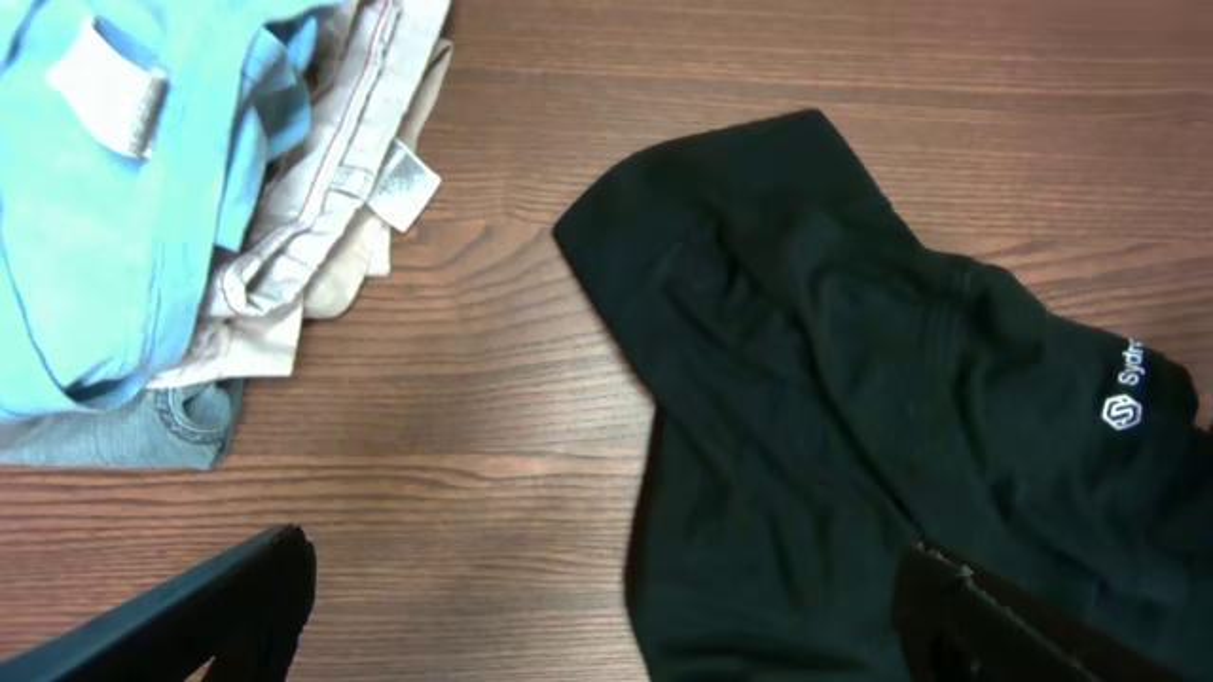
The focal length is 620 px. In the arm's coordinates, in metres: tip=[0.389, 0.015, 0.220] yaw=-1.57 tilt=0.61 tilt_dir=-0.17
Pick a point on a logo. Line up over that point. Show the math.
Logo: pixel (1122, 408)
Where the gripper would land: (554, 470)
Error right in the image: about 0.314 m
Error up in the image: about 0.036 m
Image right, in the arm's axes = (cos(yaw), sin(yaw)) = (cos(-1.57), sin(-1.57)) = (0.001, -1.000)
Image up, in the arm's axes = (-sin(yaw), cos(yaw)) = (1.000, 0.001)
Move = error right * image right + error up * image up = 0.314 * (0.001, -1.000) + 0.036 * (1.000, 0.001) = (0.036, -0.314) m
New position = tip + move = (0.389, 0.015) + (0.036, -0.314) = (0.425, -0.299) m
Length of the move = sqrt(0.036^2 + (-0.314)^2) = 0.316 m
Lined up before the move (within 0.02 m)? 0.316 >= 0.02, so no
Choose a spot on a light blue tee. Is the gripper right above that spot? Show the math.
Light blue tee: pixel (116, 220)
Where the gripper would land: (554, 470)
Error right in the image: about -0.149 m
Error up in the image: about 0.086 m
Image right, in the arm's axes = (cos(yaw), sin(yaw)) = (cos(-1.57), sin(-1.57)) = (0.001, -1.000)
Image up, in the arm's axes = (-sin(yaw), cos(yaw)) = (1.000, 0.001)
Move = error right * image right + error up * image up = -0.149 * (0.001, -1.000) + 0.086 * (1.000, 0.001) = (0.086, 0.149) m
New position = tip + move = (0.389, 0.015) + (0.086, 0.149) = (0.475, 0.164) m
Length of the move = sqrt(0.086^2 + 0.149^2) = 0.172 m
Lined up (within 0.02 m)? 0.172 >= 0.02, so no
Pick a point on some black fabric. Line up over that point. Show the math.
Black fabric: pixel (878, 389)
Where the gripper would land: (554, 470)
Error right in the image: about 0.177 m
Error up in the image: about 0.045 m
Image right, in the arm's axes = (cos(yaw), sin(yaw)) = (cos(-1.57), sin(-1.57)) = (0.001, -1.000)
Image up, in the arm's axes = (-sin(yaw), cos(yaw)) = (1.000, 0.001)
Move = error right * image right + error up * image up = 0.177 * (0.001, -1.000) + 0.045 * (1.000, 0.001) = (0.045, -0.177) m
New position = tip + move = (0.389, 0.015) + (0.045, -0.177) = (0.434, -0.162) m
Length of the move = sqrt(0.045^2 + (-0.177)^2) = 0.183 m
Lined up before the move (within 0.02 m)? 0.183 >= 0.02, so no
